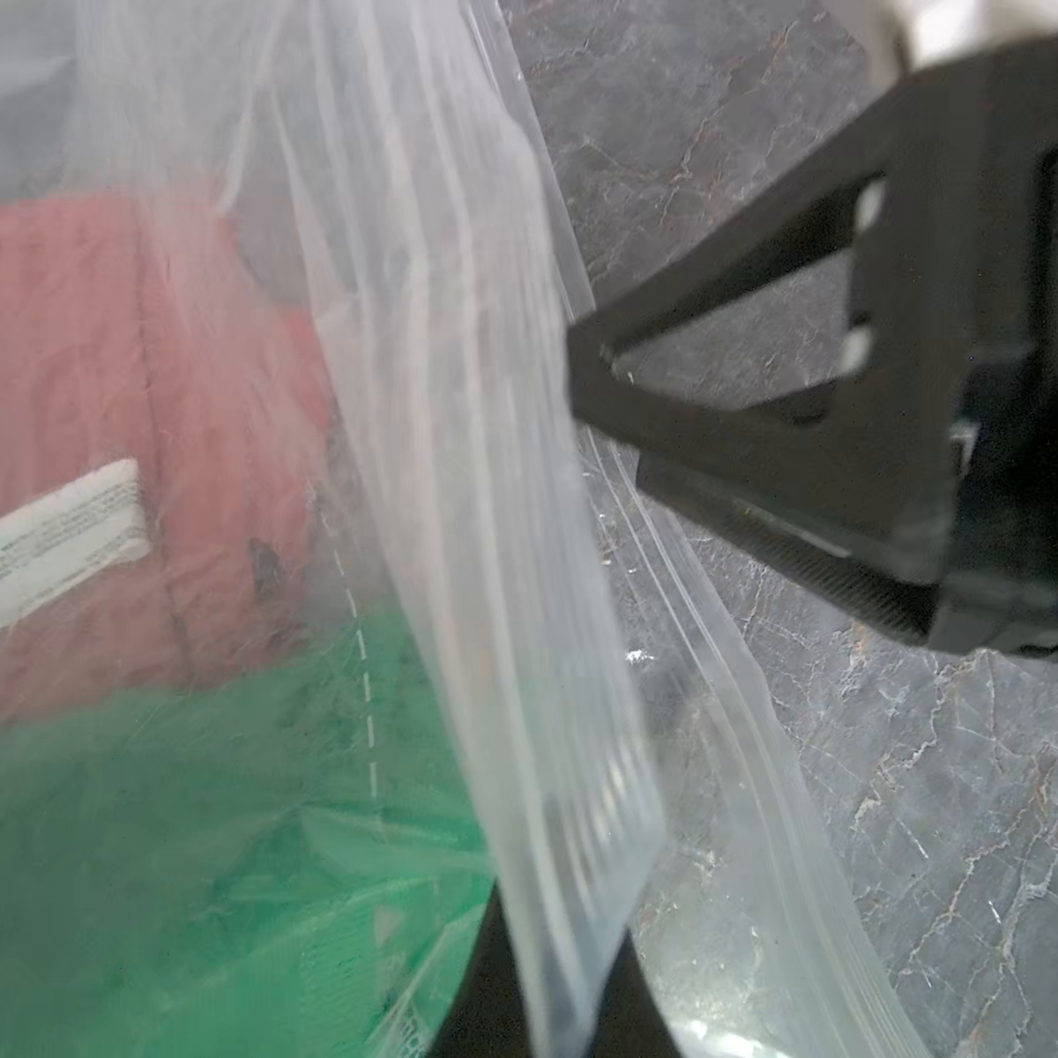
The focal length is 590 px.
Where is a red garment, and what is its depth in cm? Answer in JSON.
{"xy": [105, 339], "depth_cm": 20.3}
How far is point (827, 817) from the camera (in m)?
0.21
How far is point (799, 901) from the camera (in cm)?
20.1
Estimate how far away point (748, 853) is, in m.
0.20
